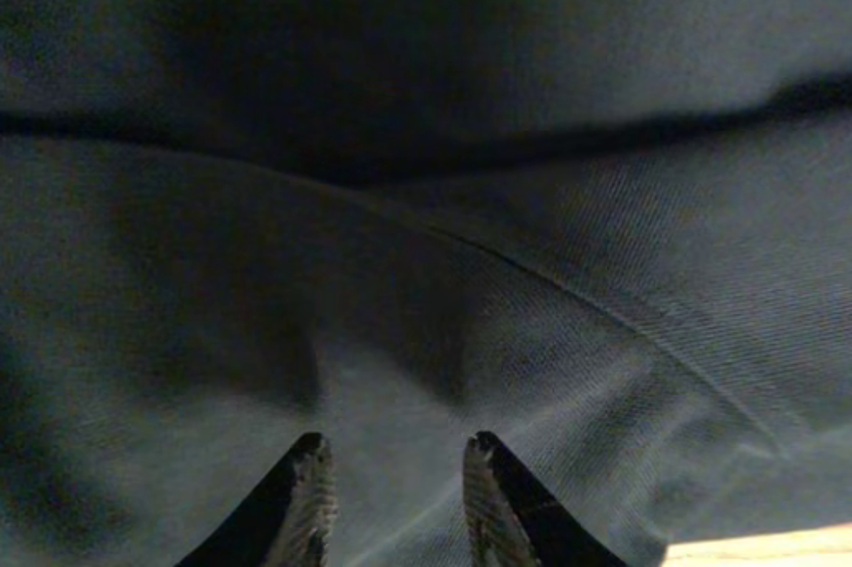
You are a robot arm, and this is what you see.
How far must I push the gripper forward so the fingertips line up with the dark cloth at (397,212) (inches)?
1.7 in

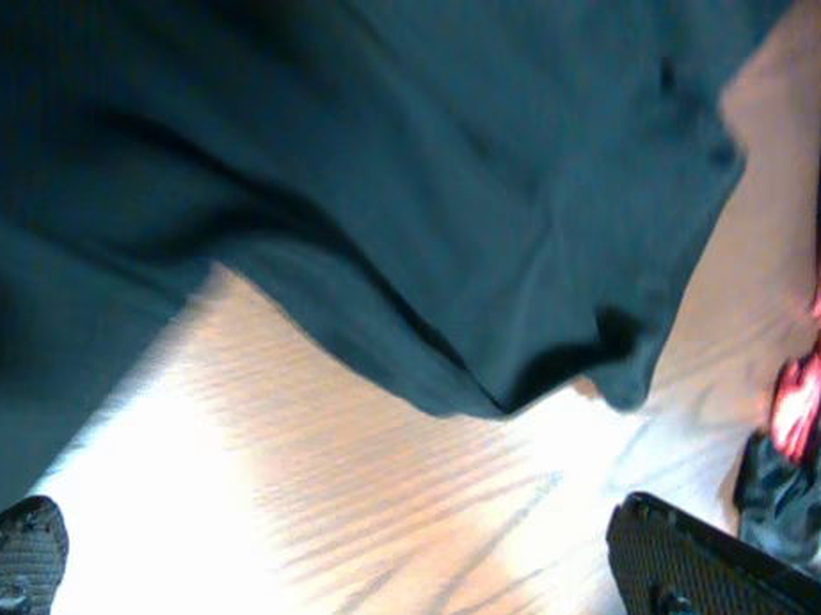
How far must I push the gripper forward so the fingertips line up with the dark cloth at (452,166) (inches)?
5.3 in

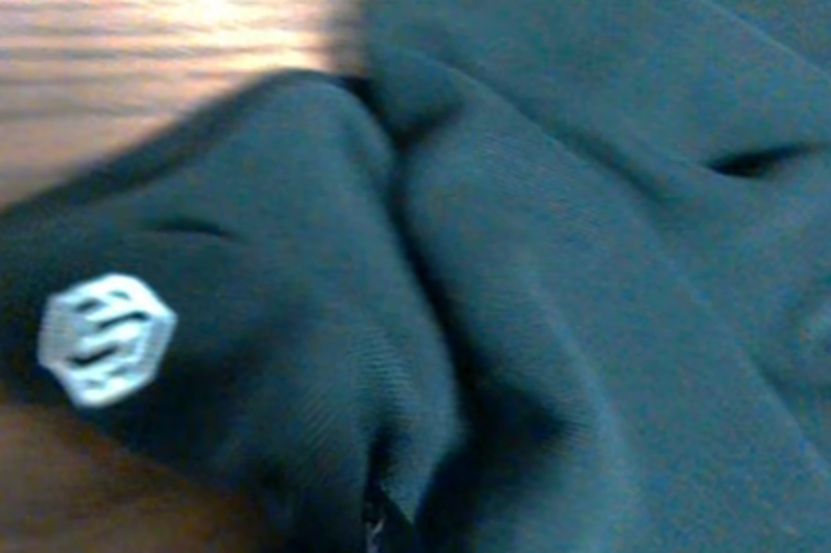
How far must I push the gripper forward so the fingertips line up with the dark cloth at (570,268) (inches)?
2.7 in

